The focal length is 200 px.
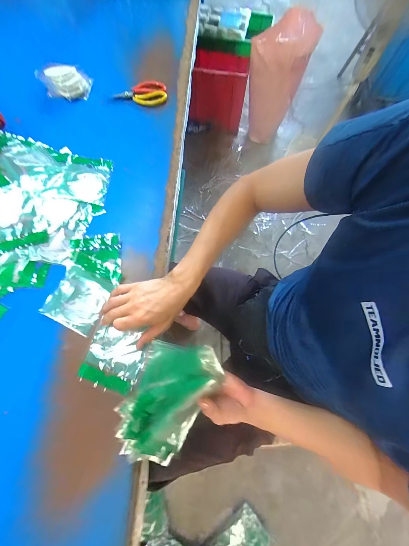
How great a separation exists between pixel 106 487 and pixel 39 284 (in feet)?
1.642

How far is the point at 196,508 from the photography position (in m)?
0.874

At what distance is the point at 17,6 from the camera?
99.0cm

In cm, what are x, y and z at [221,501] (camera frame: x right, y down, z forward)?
(7.8, 102.3, 90.0)

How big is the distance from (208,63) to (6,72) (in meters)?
1.584

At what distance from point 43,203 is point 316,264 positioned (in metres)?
0.594

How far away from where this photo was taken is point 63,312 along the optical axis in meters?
0.389

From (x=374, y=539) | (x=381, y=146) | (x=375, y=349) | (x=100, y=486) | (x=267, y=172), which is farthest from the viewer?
(x=374, y=539)

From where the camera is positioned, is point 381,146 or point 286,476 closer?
point 381,146

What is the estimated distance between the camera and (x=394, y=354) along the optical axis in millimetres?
200

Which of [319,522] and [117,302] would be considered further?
[319,522]

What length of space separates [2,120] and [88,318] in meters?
0.603

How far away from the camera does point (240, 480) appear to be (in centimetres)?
92.6

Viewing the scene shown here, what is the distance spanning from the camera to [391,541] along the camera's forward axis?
83.0 cm

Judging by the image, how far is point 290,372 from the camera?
0.401 metres

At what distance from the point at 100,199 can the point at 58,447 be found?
578 mm

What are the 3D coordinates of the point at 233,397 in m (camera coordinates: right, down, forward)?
(0.052, 0.223, 0.360)

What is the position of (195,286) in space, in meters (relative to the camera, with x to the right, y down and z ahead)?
(-0.016, 0.023, 0.360)

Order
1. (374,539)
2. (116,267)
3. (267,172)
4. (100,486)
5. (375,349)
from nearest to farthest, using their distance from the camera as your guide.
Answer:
(375,349), (267,172), (116,267), (100,486), (374,539)

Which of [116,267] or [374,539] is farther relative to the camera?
[374,539]

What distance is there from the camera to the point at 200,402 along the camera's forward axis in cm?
31.4

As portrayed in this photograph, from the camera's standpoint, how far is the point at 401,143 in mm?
182

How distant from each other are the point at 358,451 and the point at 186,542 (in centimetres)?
101.3
